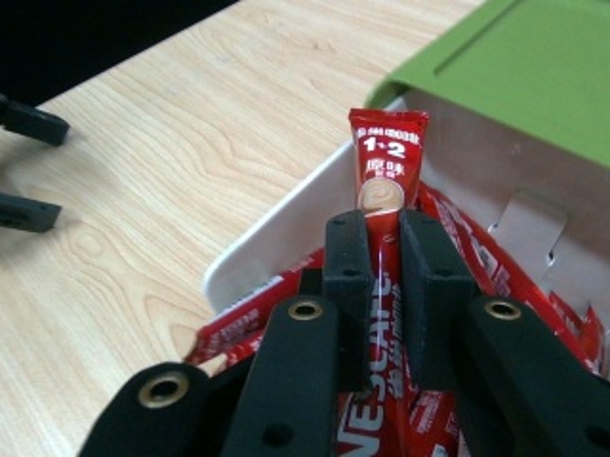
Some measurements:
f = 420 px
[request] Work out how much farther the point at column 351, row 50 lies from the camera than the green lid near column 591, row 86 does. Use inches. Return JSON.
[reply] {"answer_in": 10.2}
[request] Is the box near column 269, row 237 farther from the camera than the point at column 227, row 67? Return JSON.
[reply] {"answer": false}
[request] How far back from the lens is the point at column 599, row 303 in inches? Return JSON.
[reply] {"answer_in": 7.5}
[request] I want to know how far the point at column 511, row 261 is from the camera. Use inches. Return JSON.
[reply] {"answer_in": 6.7}
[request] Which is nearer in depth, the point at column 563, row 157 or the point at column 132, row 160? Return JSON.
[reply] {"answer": "point at column 563, row 157"}
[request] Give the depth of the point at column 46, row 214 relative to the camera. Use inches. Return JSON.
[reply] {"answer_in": 11.5}
